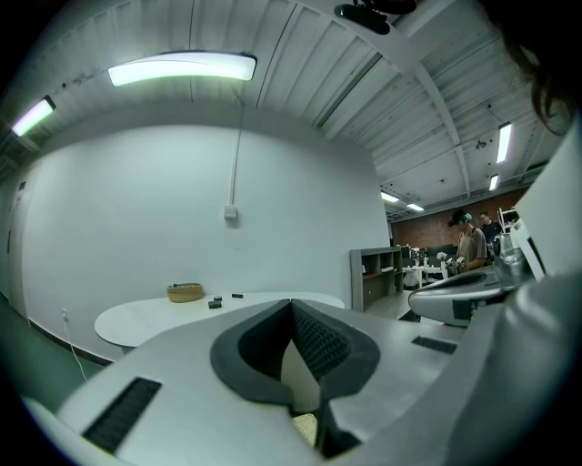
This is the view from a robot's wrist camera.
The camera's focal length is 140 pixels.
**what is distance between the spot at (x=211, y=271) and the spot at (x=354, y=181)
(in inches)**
70.7 inches

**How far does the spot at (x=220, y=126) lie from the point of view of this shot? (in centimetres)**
101.4 centimetres

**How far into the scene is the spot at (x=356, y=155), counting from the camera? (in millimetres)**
1758 millimetres

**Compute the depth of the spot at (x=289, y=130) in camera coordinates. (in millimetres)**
1322 millimetres

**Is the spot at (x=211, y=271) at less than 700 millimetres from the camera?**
no

